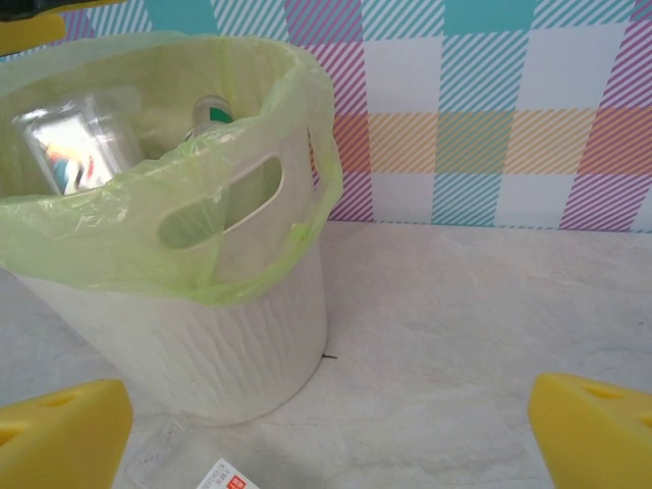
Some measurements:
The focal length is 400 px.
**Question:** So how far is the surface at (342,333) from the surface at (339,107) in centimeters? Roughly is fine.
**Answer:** 28 cm

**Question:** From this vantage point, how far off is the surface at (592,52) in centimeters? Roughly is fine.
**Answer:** 41 cm

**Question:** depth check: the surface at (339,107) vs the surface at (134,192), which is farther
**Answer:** The surface at (339,107)

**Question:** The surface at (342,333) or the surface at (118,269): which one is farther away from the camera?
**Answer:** The surface at (342,333)

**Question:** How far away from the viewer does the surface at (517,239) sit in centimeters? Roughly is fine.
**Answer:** 54 cm

